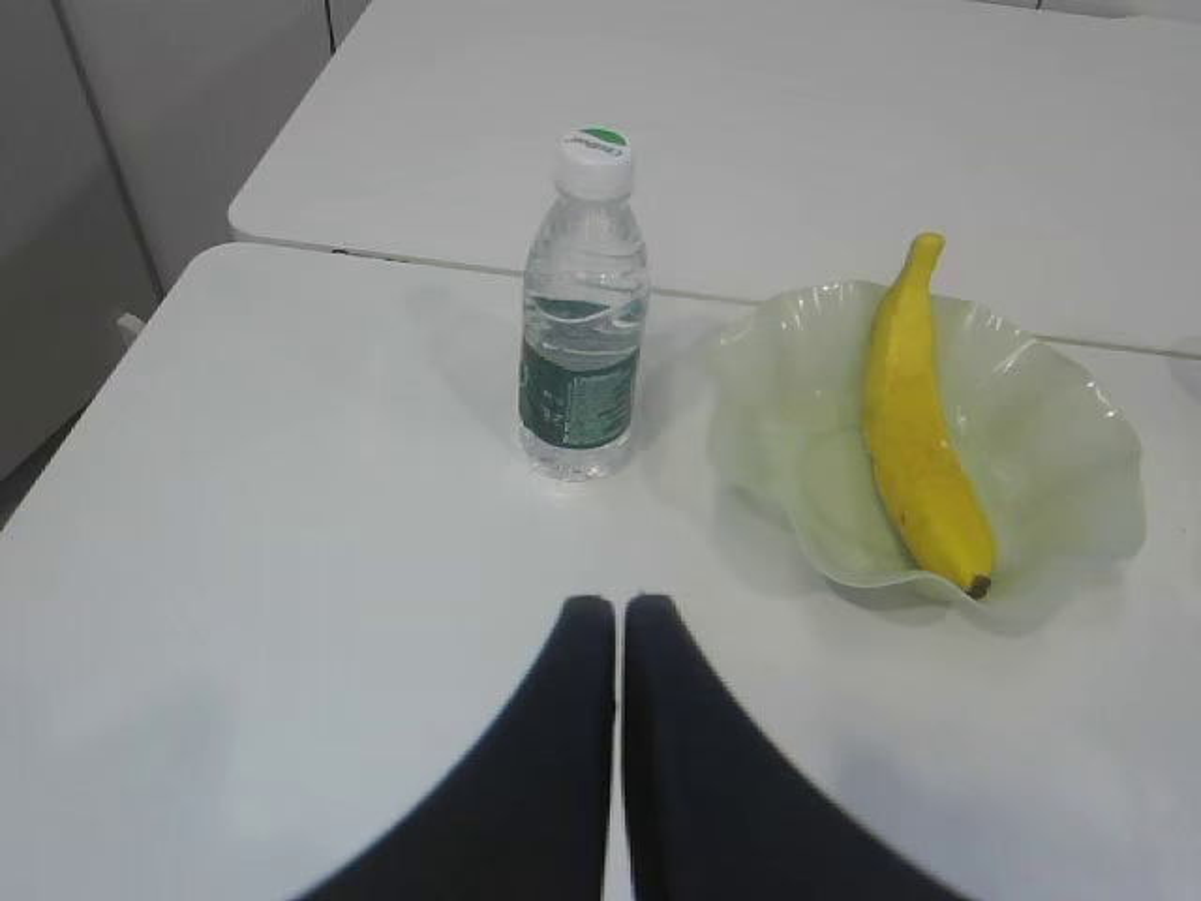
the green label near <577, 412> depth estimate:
43 cm
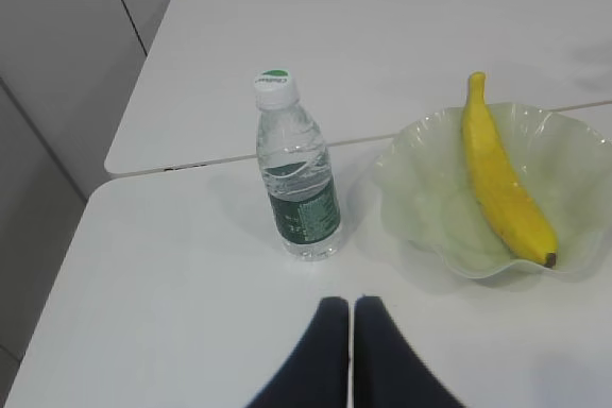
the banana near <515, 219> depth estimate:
43 cm
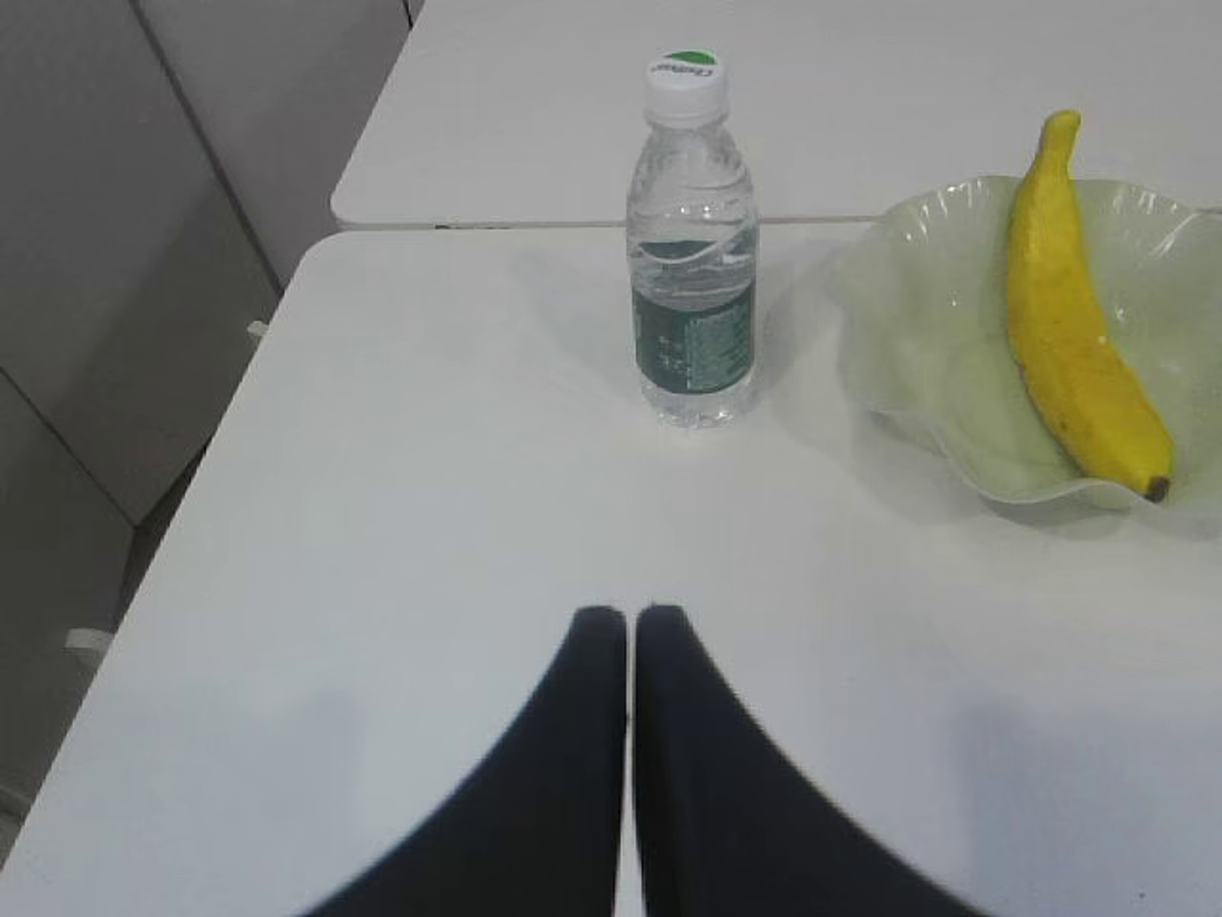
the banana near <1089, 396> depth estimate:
41 cm
